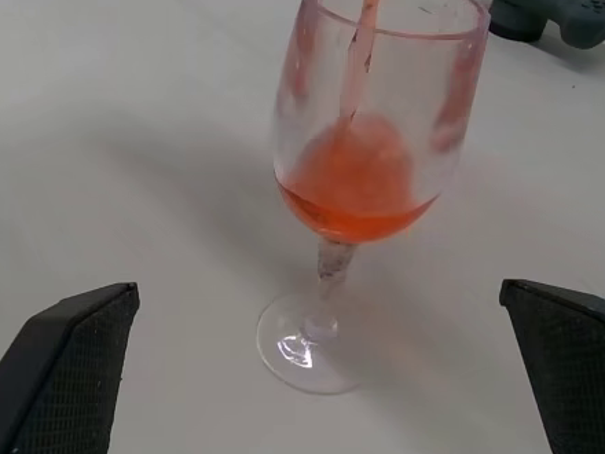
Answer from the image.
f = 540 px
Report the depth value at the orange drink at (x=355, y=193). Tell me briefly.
The estimated depth of the orange drink at (x=355, y=193) from the camera is 19.6 centimetres.
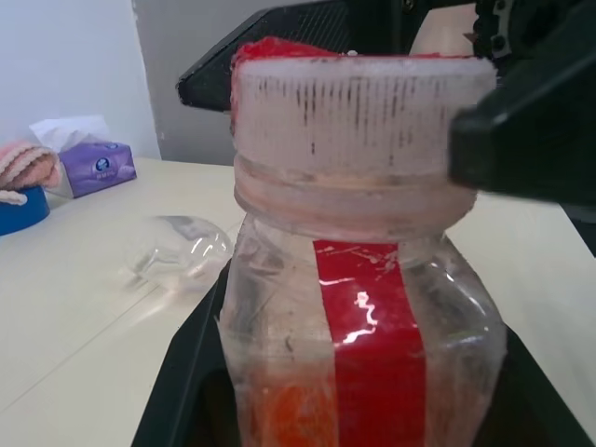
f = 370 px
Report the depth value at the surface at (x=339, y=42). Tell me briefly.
The estimated depth of the surface at (x=339, y=42) from the camera is 10.1 centimetres.
